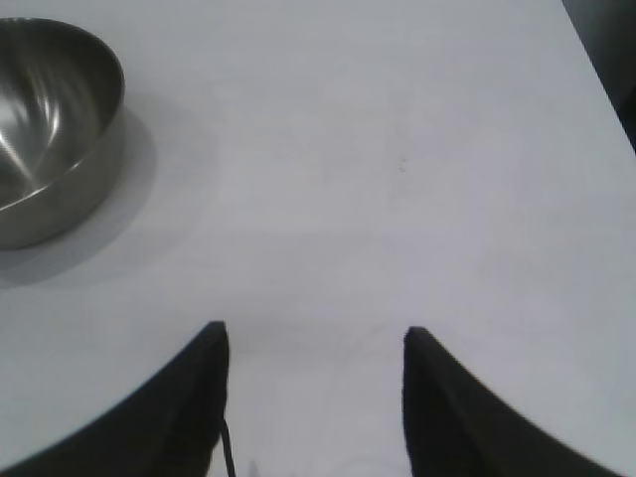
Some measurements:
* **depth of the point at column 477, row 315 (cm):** 33.8
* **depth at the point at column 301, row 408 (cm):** 30.8
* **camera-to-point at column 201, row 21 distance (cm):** 54.2
